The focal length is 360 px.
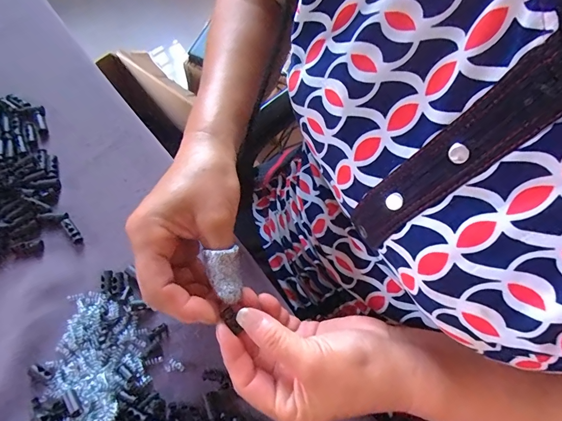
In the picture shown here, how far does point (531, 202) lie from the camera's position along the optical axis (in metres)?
0.17

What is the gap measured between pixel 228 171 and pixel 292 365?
13.7 cm

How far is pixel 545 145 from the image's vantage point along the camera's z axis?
16.3 centimetres

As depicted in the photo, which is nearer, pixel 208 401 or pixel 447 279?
pixel 447 279

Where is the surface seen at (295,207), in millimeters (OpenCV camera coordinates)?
(15, -3, 381)

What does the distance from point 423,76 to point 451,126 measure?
3.2cm

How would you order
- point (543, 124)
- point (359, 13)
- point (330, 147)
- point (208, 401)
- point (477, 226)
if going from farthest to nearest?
point (208, 401) → point (330, 147) → point (359, 13) → point (477, 226) → point (543, 124)

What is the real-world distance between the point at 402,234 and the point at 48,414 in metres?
0.28

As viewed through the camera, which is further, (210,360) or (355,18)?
(210,360)

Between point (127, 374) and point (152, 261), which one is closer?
point (152, 261)

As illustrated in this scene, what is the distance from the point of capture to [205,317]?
24.0 cm

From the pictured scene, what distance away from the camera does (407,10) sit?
0.19m

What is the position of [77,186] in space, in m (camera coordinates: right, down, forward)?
(-0.195, -0.023, 0.346)

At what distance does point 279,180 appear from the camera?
0.44 m

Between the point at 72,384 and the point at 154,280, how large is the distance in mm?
130

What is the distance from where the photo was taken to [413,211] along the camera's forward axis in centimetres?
20.6

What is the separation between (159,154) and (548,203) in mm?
316

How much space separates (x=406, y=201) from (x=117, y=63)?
2.556 ft

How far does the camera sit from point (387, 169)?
0.712 feet

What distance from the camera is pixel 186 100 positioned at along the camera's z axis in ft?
2.74

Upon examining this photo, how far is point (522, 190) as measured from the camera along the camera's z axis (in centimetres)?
17.4

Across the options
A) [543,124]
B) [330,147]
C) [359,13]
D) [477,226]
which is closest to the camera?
[543,124]

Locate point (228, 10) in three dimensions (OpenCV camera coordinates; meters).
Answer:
(-0.048, -0.182, 0.329)
